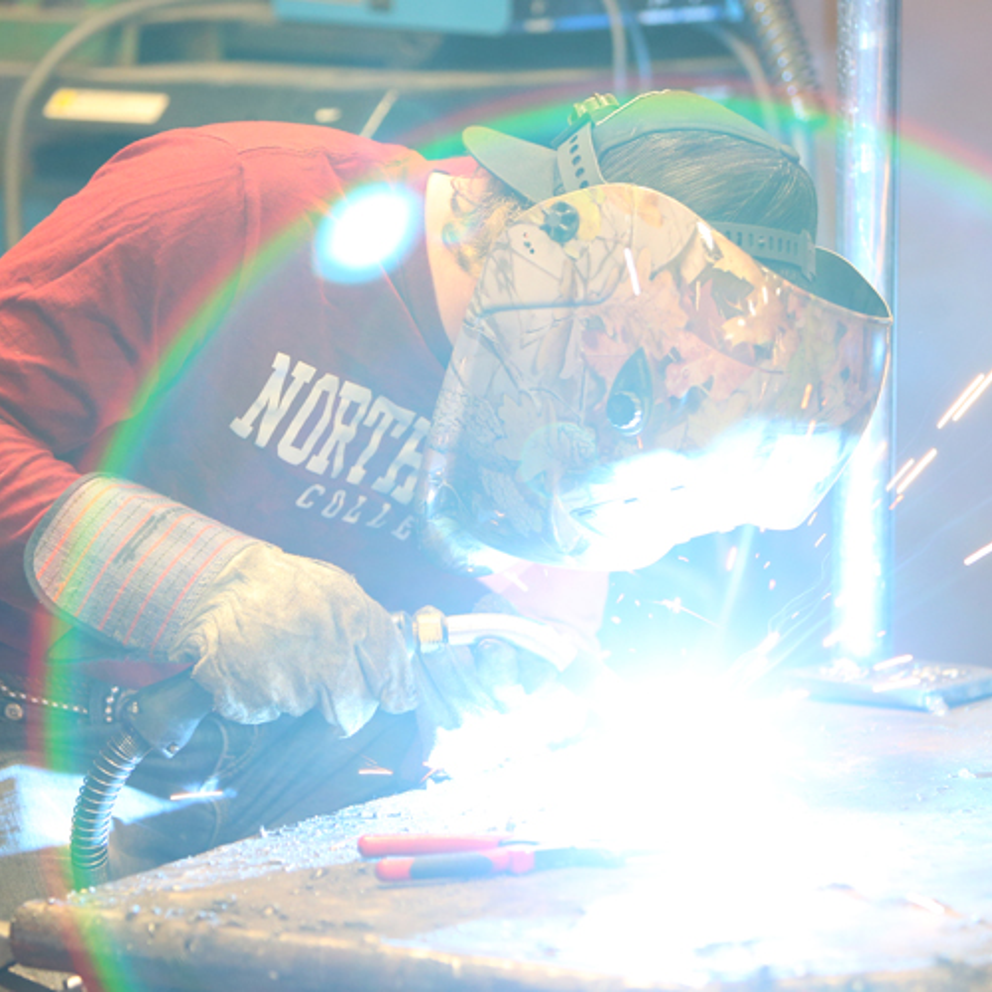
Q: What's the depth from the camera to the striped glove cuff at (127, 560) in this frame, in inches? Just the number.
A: 42.6
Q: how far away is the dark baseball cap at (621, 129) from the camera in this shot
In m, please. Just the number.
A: 1.159
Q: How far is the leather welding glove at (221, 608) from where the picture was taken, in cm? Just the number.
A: 106.1
